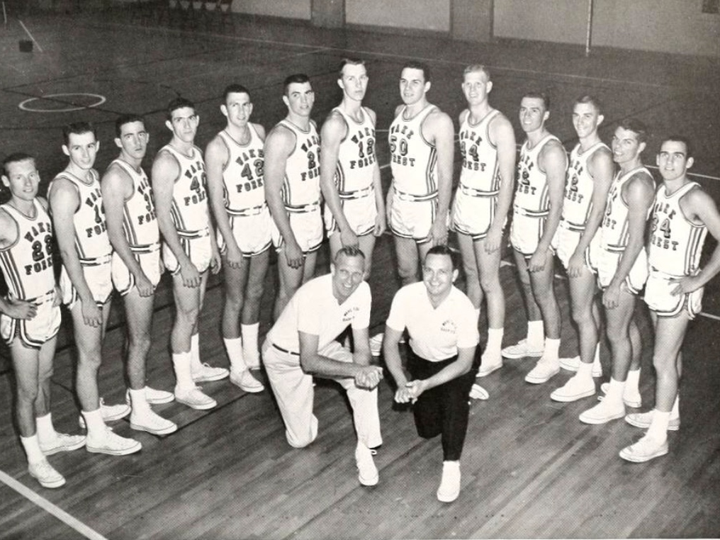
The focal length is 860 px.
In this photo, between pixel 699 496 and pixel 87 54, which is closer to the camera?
pixel 699 496

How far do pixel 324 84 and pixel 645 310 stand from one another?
1070 cm

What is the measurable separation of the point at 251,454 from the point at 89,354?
3.88 ft

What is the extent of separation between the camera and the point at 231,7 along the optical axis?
25.3 meters

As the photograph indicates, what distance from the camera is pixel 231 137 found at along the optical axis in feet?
19.4

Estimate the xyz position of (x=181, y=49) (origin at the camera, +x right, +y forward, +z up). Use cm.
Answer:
(-438, 2106, 540)

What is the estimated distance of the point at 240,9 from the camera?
2524 centimetres

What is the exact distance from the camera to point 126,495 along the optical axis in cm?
505

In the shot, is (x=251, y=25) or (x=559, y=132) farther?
(x=251, y=25)

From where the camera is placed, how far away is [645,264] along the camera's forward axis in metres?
5.43

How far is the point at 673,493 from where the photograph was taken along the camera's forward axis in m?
5.00

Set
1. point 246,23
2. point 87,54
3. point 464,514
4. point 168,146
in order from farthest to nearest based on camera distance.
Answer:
point 246,23, point 87,54, point 168,146, point 464,514

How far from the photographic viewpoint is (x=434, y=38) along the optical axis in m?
21.3

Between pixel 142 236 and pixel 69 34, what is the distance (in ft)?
65.0

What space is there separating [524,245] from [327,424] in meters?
1.88

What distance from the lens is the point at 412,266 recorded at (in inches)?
260

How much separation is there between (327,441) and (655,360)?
212 cm

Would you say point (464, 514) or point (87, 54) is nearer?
point (464, 514)

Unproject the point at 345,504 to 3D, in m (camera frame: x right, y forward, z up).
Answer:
(-0.08, 4.95, -1.35)

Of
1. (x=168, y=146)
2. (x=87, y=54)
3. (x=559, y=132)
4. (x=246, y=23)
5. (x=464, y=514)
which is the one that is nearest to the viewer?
(x=464, y=514)

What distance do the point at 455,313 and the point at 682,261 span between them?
138 cm

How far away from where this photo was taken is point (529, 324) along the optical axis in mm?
6615

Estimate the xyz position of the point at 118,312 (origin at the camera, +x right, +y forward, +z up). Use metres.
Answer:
(-2.13, 7.59, -0.37)
